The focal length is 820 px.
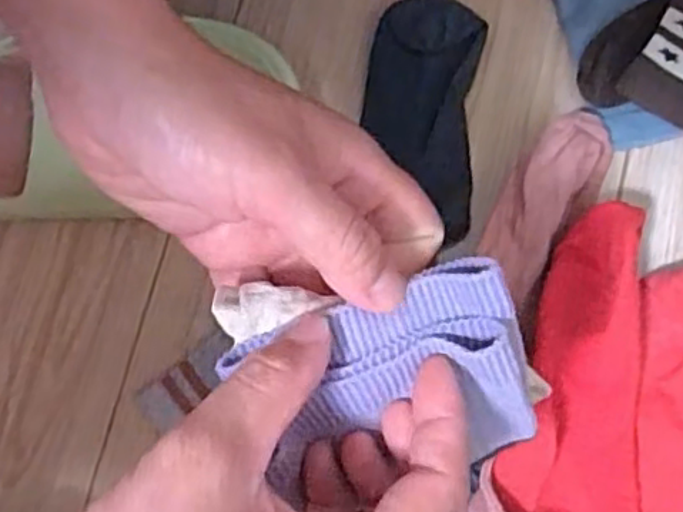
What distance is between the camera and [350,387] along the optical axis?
10.67 inches

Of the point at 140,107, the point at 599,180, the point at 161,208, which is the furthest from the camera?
the point at 599,180

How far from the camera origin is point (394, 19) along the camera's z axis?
480 mm

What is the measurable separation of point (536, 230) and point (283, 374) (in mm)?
221

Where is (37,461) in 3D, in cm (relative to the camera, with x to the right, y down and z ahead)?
(-16.5, 11.3, 47.7)

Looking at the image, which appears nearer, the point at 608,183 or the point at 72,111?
the point at 72,111

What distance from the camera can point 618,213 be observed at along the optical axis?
0.405 metres

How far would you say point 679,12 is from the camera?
16.88 inches

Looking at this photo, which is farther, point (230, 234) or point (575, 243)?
point (575, 243)

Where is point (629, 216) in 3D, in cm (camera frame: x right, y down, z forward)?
(14.7, -2.0, 40.2)

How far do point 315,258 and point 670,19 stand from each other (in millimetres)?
289

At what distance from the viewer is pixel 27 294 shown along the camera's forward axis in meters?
0.497

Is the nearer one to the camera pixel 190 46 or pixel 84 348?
pixel 190 46

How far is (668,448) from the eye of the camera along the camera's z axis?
1.323 feet

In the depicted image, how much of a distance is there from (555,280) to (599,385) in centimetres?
5.9

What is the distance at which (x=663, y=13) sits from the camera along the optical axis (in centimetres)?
43.2

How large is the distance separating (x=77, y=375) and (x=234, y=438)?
28.4 centimetres

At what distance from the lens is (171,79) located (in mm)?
240

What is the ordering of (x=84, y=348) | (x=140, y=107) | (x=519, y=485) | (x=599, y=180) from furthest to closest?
(x=84, y=348) > (x=599, y=180) > (x=519, y=485) > (x=140, y=107)

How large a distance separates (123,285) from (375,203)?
25.9 centimetres

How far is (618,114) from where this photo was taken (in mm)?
449

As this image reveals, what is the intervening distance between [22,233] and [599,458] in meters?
0.345

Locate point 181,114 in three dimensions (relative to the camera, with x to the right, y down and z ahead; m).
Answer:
(-0.044, -0.040, 0.238)
